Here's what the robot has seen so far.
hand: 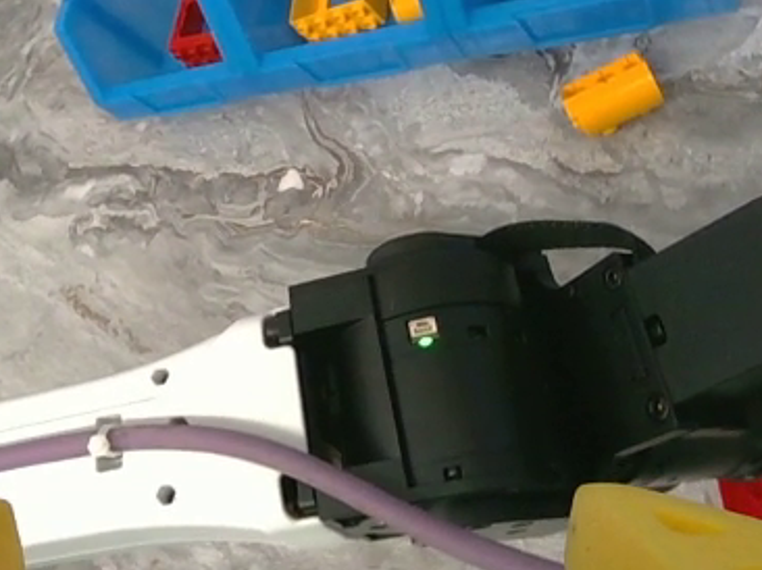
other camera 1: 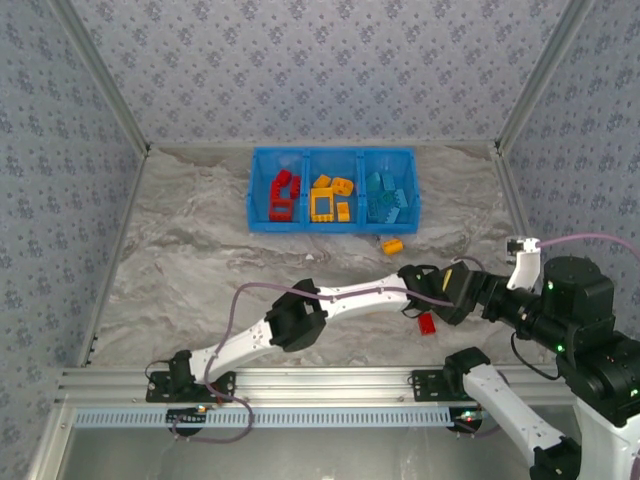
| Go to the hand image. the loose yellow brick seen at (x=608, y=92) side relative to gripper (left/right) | Right. |
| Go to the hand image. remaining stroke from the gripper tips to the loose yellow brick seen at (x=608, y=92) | 362 millimetres. |
